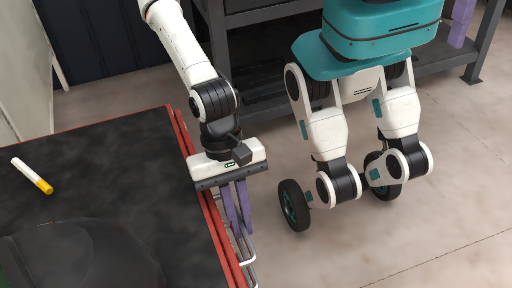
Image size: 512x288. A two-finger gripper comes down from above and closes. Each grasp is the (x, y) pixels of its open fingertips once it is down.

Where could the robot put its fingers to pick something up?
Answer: [[22, 182], [41, 170]]

